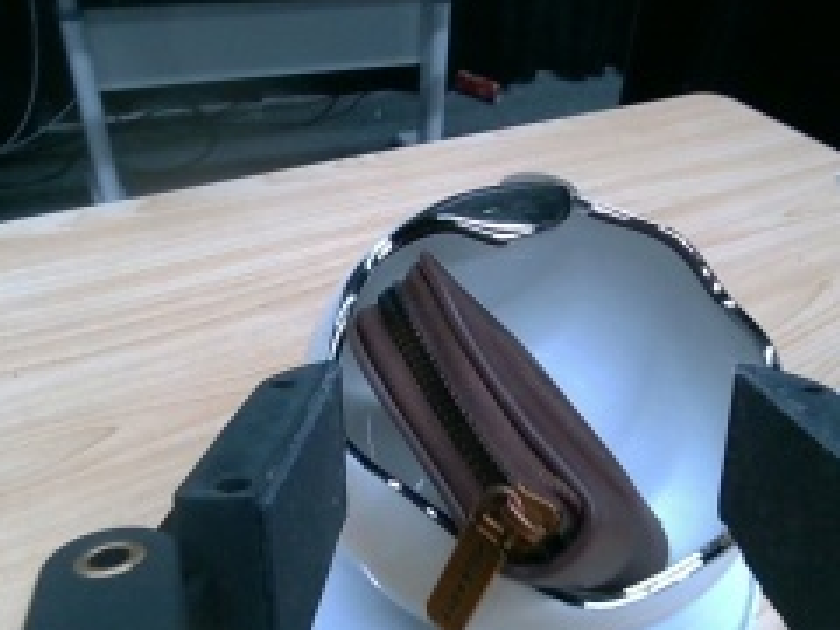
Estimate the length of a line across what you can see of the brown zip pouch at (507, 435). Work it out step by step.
True span ≈ 6.5 cm
Opposite edges: (466, 292), (550, 585)
Span in the image = √((550 − 466)² + (585 − 292)²) = 305 px
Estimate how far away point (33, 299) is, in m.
0.348
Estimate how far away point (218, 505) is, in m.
0.069
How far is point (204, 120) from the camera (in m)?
1.911
